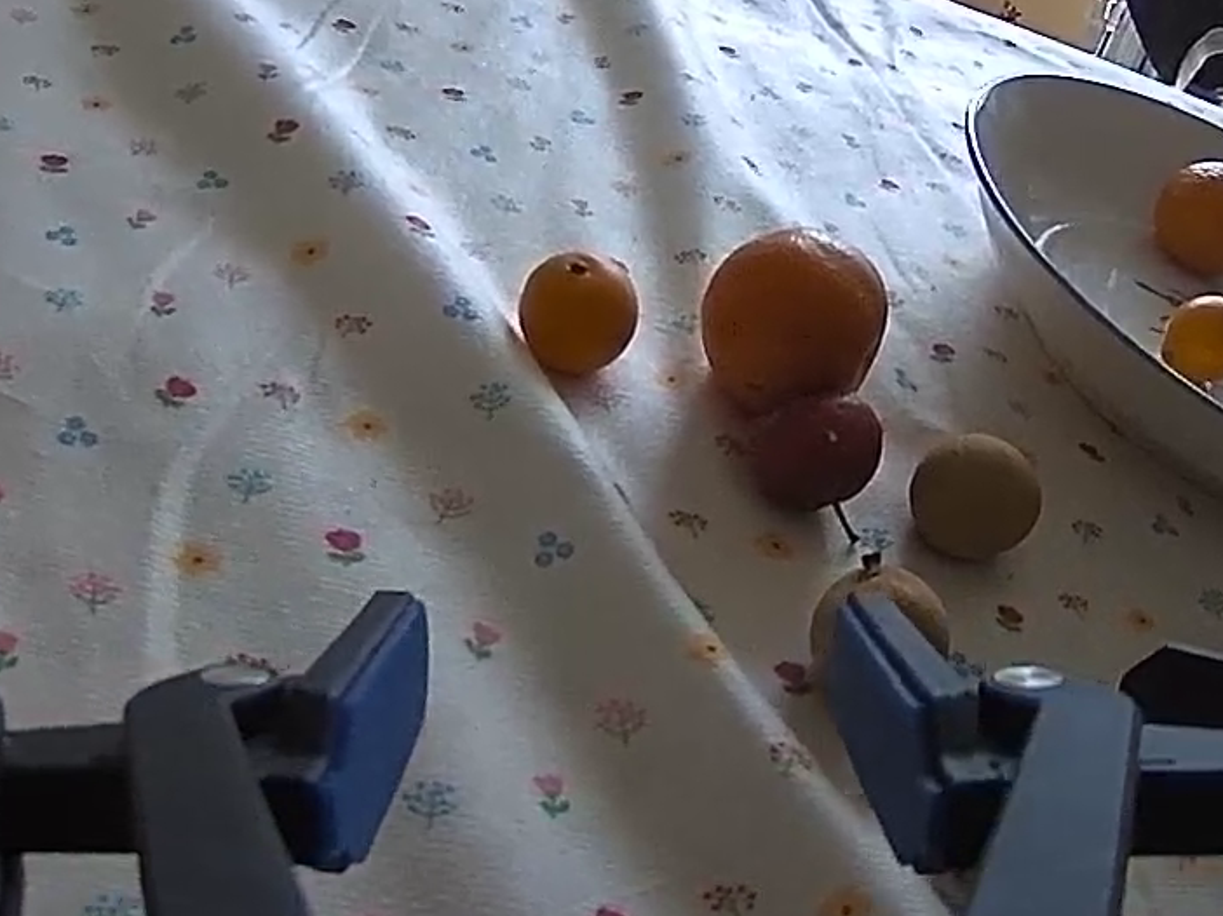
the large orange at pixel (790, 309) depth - 10in
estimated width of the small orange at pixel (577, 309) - 1in
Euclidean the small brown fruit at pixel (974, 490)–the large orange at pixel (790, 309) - 2in
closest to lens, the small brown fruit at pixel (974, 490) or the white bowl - the small brown fruit
